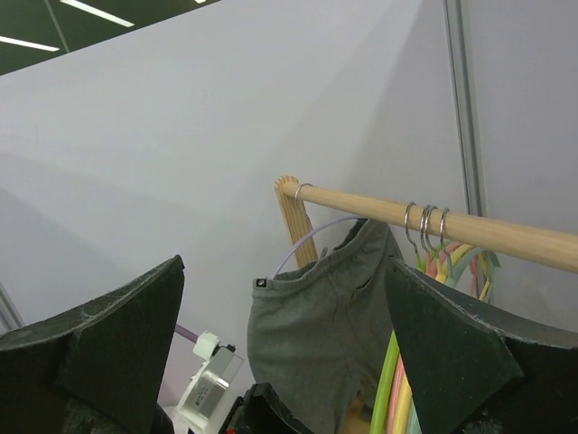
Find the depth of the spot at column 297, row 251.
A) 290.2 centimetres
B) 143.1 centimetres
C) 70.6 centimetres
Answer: C
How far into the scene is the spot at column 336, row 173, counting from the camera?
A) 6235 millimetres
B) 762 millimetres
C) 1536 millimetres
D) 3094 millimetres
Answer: B
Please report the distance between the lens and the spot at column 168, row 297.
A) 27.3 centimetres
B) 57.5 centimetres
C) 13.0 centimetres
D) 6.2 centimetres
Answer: C
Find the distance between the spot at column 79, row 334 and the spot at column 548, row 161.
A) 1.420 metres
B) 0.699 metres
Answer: B
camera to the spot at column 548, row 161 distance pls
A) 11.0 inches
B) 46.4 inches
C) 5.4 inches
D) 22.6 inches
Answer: D
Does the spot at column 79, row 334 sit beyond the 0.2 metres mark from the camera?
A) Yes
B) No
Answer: B
